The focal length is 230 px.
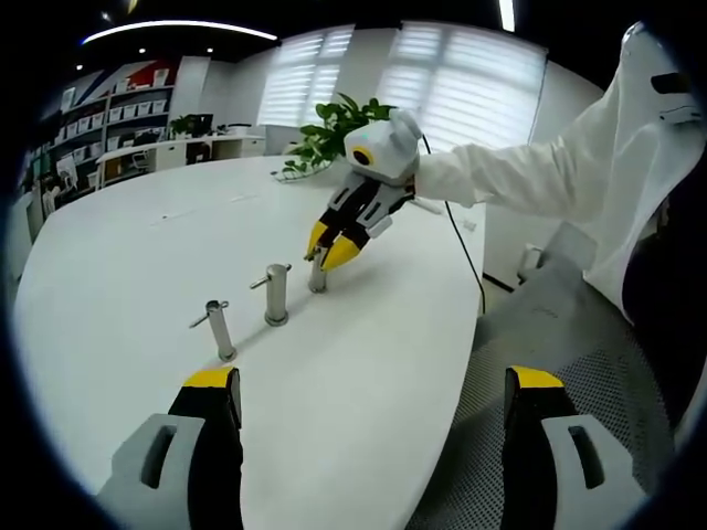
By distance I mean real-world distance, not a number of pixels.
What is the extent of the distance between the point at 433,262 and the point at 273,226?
32.3 cm

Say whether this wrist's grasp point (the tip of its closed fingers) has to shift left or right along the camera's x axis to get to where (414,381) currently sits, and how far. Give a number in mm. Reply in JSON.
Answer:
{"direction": "right", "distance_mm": 44}

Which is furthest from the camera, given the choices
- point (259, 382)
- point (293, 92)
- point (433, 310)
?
point (293, 92)

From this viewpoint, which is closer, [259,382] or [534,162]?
[259,382]

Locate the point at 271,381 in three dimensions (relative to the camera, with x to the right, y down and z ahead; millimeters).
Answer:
(-85, 98, 176)

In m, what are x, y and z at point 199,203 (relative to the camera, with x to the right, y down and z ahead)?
(-0.400, -0.156, 0.433)

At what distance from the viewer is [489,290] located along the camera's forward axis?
207.6 cm

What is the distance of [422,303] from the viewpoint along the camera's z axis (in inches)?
13.08

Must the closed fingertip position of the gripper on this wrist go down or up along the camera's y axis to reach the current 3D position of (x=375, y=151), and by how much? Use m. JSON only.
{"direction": "up", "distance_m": 0.178}

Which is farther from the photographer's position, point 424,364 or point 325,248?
point 325,248

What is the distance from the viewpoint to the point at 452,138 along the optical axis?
6.521 feet

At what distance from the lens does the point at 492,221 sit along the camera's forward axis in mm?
2068

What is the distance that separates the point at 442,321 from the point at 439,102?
2484mm

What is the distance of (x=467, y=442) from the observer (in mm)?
165

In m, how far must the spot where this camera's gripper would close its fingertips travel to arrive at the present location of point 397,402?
0.10

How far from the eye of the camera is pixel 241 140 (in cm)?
241.7

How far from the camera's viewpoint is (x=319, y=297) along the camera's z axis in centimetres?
28.9

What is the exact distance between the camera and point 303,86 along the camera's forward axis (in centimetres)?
261.6

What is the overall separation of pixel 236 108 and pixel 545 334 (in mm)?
5473

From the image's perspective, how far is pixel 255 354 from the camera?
19.3cm

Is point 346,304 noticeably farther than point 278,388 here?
Yes

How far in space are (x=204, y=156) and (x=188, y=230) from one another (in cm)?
393.3

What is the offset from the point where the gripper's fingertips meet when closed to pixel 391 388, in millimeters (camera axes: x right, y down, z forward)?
(19, 55, 87)

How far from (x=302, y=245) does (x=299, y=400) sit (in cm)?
26.8

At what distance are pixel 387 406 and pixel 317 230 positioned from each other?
0.696 feet

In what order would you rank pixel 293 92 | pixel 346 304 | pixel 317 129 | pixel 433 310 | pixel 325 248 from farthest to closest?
1. pixel 293 92
2. pixel 317 129
3. pixel 433 310
4. pixel 346 304
5. pixel 325 248

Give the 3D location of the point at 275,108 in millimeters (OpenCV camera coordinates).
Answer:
(-1531, -2659, 2979)
